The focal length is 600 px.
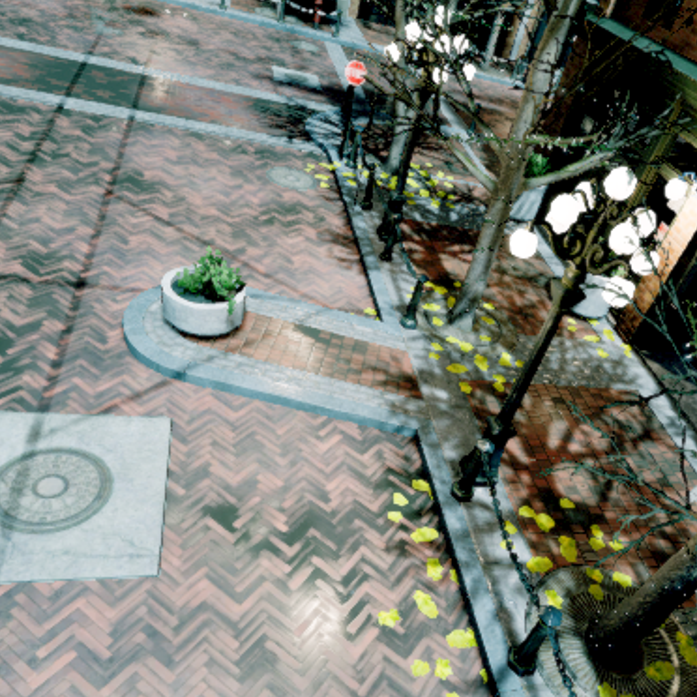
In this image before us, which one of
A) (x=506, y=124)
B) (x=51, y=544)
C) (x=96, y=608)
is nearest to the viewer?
(x=96, y=608)

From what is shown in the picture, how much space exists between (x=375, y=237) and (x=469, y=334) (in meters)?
3.09

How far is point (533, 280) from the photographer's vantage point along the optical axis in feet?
37.9

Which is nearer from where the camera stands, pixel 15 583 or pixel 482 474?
pixel 15 583

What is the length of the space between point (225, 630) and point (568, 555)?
12.0ft

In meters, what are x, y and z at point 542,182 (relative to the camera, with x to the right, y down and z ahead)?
(2.61, -2.17, 8.11)

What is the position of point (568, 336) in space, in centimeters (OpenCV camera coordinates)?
(381, -18, 1009)

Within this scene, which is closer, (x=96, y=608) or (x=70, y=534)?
(x=96, y=608)

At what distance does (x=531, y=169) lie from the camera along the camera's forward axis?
12962mm

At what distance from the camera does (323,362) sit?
8202mm

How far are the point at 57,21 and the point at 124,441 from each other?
15776 mm

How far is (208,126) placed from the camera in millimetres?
14469

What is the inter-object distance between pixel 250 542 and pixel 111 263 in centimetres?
526

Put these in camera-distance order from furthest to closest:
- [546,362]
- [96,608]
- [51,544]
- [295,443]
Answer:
[546,362] > [295,443] > [51,544] > [96,608]

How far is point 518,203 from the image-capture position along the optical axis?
522 inches

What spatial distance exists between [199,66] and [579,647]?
17367 millimetres

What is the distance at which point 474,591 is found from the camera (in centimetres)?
563

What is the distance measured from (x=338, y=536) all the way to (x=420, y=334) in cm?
397

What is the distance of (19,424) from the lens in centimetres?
656

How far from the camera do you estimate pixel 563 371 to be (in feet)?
30.0

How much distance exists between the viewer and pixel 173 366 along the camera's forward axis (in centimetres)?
753

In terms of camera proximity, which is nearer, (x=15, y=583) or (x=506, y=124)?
(x=15, y=583)

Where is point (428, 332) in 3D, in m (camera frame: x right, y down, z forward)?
(1.26, -0.21, 9.25)
